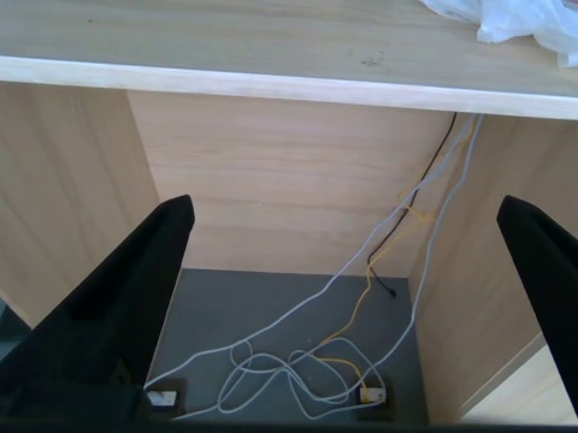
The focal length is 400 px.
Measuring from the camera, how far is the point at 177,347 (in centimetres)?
116.4

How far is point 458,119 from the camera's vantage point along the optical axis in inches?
33.45

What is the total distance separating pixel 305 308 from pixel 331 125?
59.0cm

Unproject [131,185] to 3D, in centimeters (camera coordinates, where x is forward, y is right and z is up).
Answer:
(92.7, -34.4, 6.7)

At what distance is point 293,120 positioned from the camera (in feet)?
2.93

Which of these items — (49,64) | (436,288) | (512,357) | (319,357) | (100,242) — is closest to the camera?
(49,64)

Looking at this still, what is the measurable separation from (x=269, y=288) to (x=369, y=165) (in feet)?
1.74

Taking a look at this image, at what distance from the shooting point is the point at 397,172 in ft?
3.21

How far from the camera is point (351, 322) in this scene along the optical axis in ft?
3.93

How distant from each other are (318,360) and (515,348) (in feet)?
1.95

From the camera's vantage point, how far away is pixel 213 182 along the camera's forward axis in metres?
1.04

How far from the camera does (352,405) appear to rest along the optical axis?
3.456 feet

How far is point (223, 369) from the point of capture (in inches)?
44.10

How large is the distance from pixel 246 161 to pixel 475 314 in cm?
61.6

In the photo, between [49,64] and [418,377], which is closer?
[49,64]

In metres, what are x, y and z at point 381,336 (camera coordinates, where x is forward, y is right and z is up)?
(1.170, 0.275, -0.356)

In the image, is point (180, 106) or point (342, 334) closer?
point (180, 106)

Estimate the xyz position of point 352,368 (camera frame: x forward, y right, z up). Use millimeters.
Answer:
(1112, 180, -428)

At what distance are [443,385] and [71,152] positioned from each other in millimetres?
933

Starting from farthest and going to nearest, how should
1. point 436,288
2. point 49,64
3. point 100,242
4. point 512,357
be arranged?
1. point 436,288
2. point 100,242
3. point 512,357
4. point 49,64

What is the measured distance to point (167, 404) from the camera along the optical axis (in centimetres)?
106.0

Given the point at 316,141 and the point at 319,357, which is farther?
the point at 319,357

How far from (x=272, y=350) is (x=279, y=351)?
0.069 feet
